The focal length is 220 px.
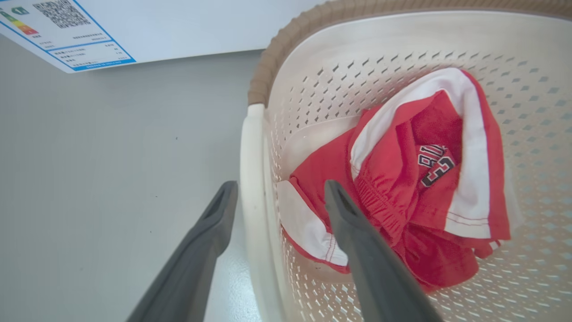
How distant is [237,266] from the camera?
0.781ft

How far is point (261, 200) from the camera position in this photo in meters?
0.11

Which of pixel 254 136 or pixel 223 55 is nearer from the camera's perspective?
pixel 254 136

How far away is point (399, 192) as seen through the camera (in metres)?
0.18

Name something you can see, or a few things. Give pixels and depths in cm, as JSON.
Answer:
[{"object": "blue-edged label", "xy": [66, 36], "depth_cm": 17.9}]

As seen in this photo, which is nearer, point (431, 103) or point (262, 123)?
point (262, 123)

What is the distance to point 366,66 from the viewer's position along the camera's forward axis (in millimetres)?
180

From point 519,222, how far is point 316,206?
0.23 metres

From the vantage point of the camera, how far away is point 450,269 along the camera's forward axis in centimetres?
19.8

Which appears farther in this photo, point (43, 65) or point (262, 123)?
point (43, 65)

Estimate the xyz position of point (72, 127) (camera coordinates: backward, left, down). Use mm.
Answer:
(-243, 247, -50)

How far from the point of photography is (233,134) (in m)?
0.26

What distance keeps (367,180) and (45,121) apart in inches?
14.22

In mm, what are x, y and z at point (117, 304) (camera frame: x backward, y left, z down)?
(-232, 185, 148)

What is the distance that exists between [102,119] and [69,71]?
57 mm

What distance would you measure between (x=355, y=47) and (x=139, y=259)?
296mm

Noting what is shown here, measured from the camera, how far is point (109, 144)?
0.25 m

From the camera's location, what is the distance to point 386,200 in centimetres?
18.3
